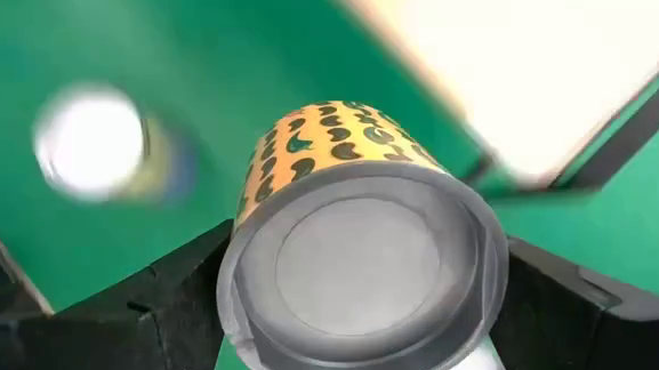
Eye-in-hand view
Question: In this picture, how far from the camera is point [580, 296]? (Unit: millimeters) Spell it out.
Answer: sixty-four millimetres

Question: Which has the larger depth value, point [433, 21] or point [135, 152]?
Answer: point [135, 152]

Question: Point [469, 98] is how far from the camera? (Unit: millimeters) Spell it out.
Answer: one hundred eighty-two millimetres

Question: camera to point [1, 66] distance pls
(Unit: millimeters) Spell it out.
Answer: three hundred forty-eight millimetres

